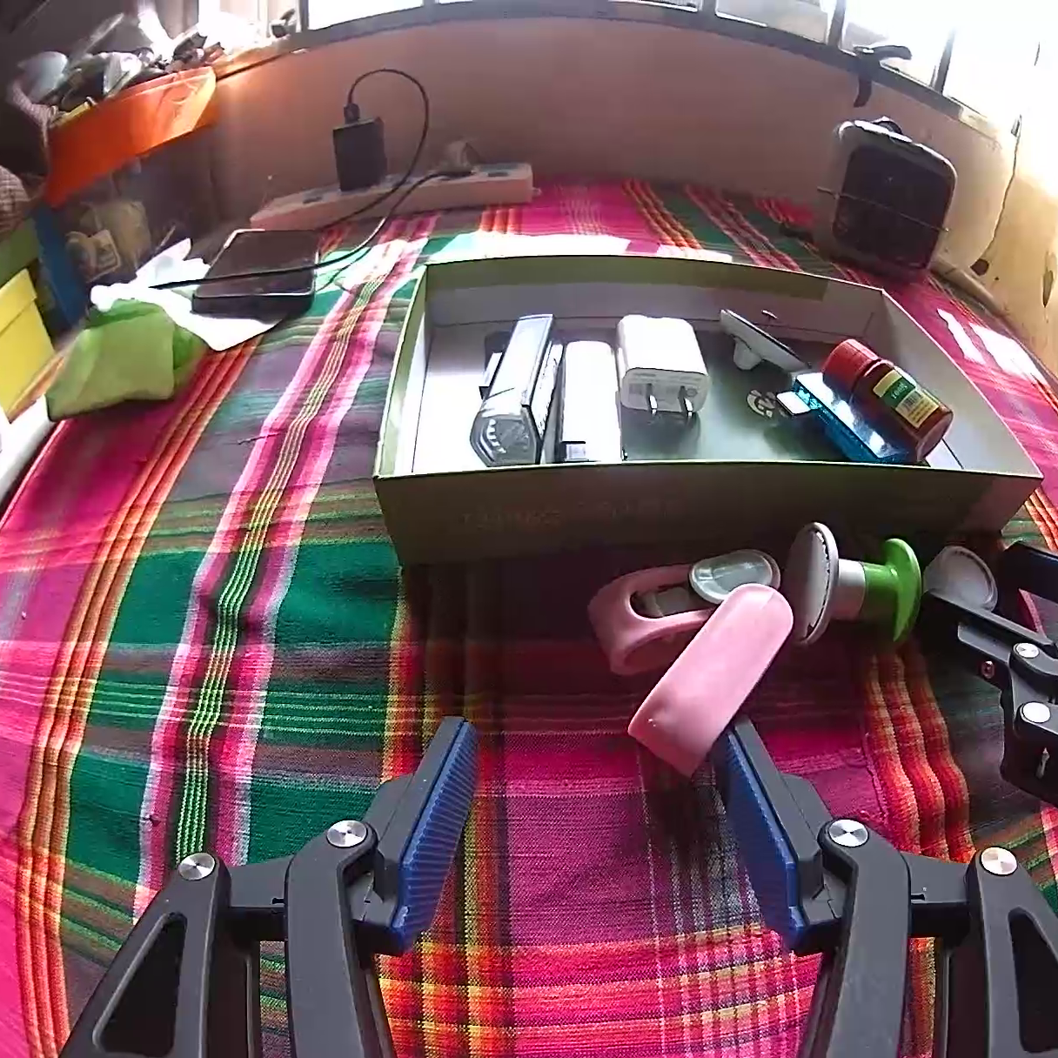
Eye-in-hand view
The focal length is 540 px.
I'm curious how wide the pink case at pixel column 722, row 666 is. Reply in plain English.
Side to side, the width of the pink case at pixel column 722, row 666 is about 17 mm.
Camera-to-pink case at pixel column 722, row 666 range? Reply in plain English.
As far as I can tell, the pink case at pixel column 722, row 666 is 116 mm from the camera.
